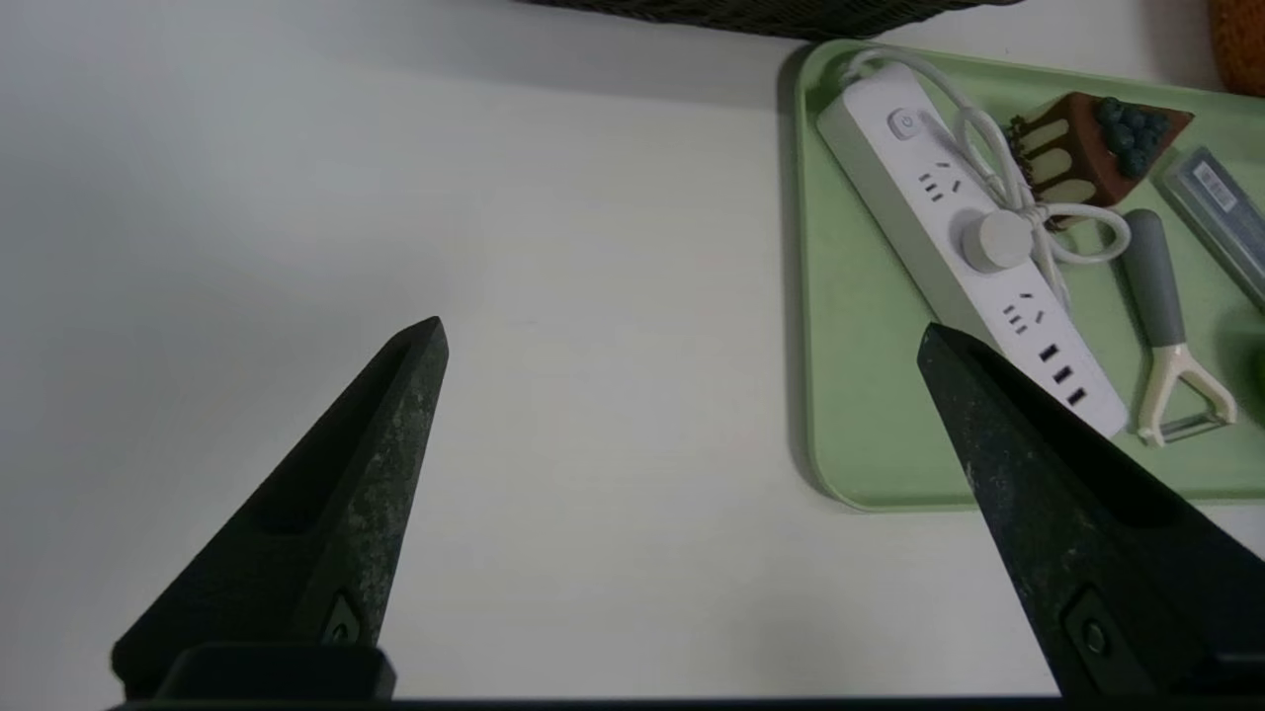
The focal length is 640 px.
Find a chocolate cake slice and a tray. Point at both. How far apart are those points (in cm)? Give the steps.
Chocolate cake slice: at (1091, 141), depth ≈ 34.7 cm
Tray: at (881, 452), depth ≈ 34.4 cm
Offset in the image plane ≈ 20.7 cm
Depth offset = 34.7 − 34.4 = 0.3 cm
Distance = √(offset in the image plane² + depth offset²) = √(20.7² + 0.3²) = 20.7 cm
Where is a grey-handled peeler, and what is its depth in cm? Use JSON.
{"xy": [1148, 265], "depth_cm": 37.6}
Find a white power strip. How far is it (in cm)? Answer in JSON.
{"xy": [889, 139], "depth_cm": 33.7}
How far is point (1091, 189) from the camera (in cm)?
35.0
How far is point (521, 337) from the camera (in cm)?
31.6
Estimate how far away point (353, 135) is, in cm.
31.4
